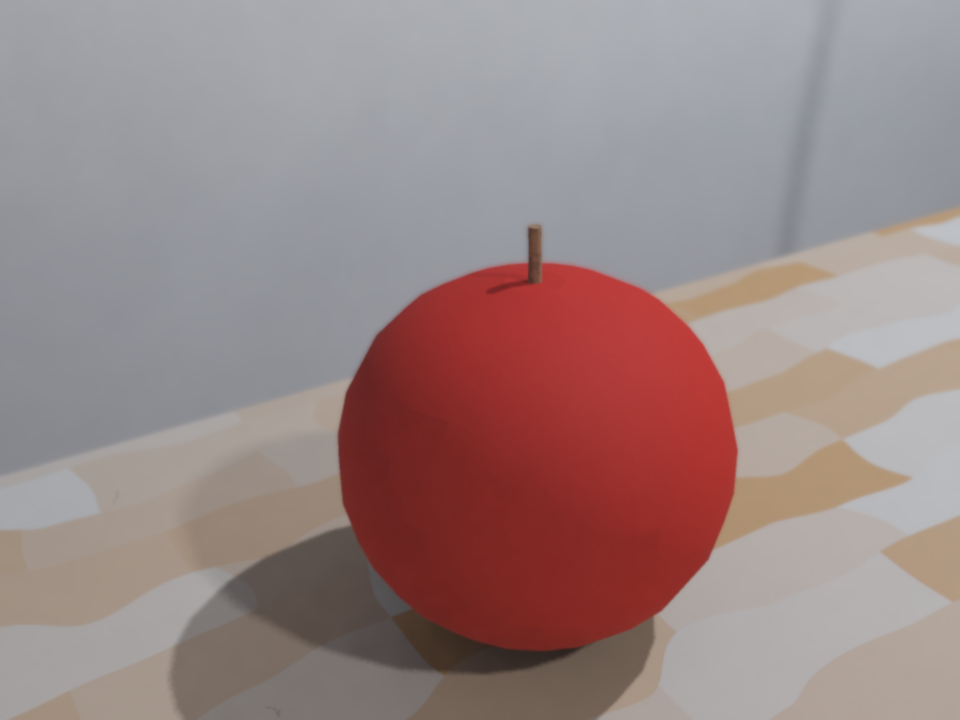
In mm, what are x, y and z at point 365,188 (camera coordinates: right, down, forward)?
(-51, -76, 476)

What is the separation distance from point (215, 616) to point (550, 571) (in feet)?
0.265

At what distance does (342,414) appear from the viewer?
0.649ft

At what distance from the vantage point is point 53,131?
0.398 m

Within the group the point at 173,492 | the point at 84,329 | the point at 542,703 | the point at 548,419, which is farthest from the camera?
the point at 84,329

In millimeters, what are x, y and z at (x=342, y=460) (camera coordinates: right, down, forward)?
(-25, 18, 191)

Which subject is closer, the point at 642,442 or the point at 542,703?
the point at 642,442

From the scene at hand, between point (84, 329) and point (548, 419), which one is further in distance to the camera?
point (84, 329)

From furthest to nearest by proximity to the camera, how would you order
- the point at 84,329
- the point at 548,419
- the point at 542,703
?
the point at 84,329 > the point at 542,703 > the point at 548,419

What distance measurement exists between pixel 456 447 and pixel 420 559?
21mm

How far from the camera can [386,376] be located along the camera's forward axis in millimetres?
182

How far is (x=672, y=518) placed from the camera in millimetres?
174

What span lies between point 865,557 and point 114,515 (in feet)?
0.554

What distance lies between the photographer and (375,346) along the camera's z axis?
0.633ft

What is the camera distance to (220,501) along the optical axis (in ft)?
0.834

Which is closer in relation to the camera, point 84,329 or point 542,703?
point 542,703

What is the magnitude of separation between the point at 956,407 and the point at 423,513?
0.589 feet

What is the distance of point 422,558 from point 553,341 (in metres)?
0.042

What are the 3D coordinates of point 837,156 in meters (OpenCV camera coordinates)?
(0.214, -0.122, 0.639)

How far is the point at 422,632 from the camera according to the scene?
0.209 meters

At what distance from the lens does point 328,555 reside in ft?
0.766

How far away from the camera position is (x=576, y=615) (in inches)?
6.97
